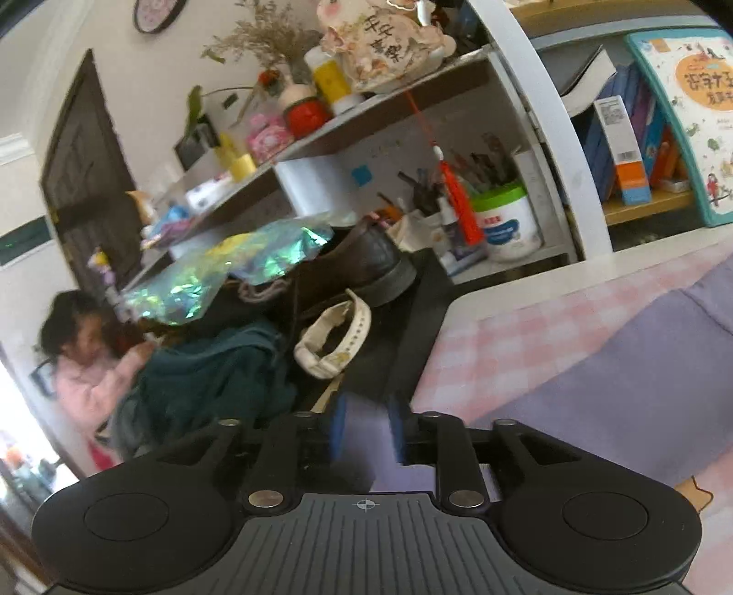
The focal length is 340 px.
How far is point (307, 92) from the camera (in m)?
0.451
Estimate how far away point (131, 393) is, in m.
0.393
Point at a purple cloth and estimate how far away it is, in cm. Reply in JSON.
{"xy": [647, 403], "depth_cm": 15.3}
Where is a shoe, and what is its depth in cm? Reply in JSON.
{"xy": [362, 261], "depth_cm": 37.0}
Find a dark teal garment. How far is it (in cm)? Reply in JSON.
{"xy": [232, 375], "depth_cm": 29.0}
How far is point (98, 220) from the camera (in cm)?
122.4
